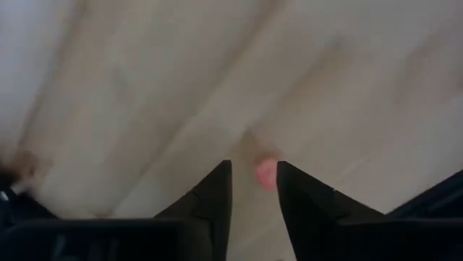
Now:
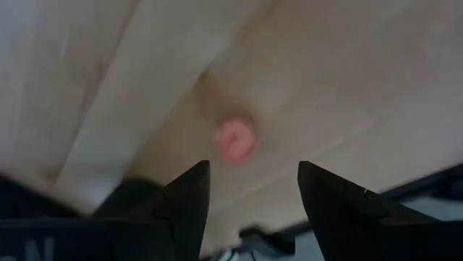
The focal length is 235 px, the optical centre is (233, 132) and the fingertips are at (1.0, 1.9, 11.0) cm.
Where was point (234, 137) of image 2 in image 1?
[268, 171]
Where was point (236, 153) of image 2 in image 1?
[270, 182]
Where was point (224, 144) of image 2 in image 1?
[262, 176]
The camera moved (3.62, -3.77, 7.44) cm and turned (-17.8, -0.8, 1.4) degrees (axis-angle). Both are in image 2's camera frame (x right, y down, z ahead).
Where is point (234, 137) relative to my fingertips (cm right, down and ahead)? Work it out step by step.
Same point in image 1: (268, 171)
Lens distortion: small
Without the rotation = (268, 171) rotated by (17.8, 0.8, -1.4) degrees = (271, 96)
Parallax in y = 96 - 137 = -41 px
Pixels from centre = 96 - 132 = -36 px
Depth = (focal length * move down - pixels from centre * move ahead) / parallax = (235 * (-3.77) - (-36) * 7.44) / (-41) = (-885.95 - (-267.84)) / (-41) = -618.11 / (-41) = 15.1 cm
Right of the camera = (x - centre x) * depth / focal length = (234 - 233) * 15.1 / 235 = 0.1 cm
Down from the camera = (y - centre y) * depth / focal length = (137 - 132) * 15.1 / 235 = 0.3 cm
From the fingertips = (right, down, depth) - fingertips = (0.1, 0.3, 15.1) - (1.0, 1.9, 11.0) = (-0.9, -1.6, 4.1) cm
Between the fingers? no
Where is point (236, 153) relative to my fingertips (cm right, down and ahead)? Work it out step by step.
Same point in image 1: (270, 182)
Lens distortion: small
Without the rotation = (270, 182) rotated by (17.8, 0.8, -1.4) degrees = (273, 107)
Parallax in y = 107 - 153 = -46 px
Pixels from centre = 107 - 132 = -25 px
Depth = (focal length * move down - pixels from centre * move ahead) / parallax = (235 * (-3.77) - (-25) * 7.44) / (-46) = (-885.95 - (-186)) / (-46) = -699.95 / (-46) = 15.2 cm
Right of the camera = (x - centre x) * depth / focal length = (236 - 233) * 15.2 / 235 = 0.2 cm
Down from the camera = (y - centre y) * depth / focal length = (153 - 132) * 15.2 / 235 = 1.4 cm
From the fingertips = (right, down, depth) - fingertips = (0.2, 1.4, 15.2) - (1.0, 1.9, 11.0) = (-0.8, -0.5, 4.2) cm
Between the fingers? no
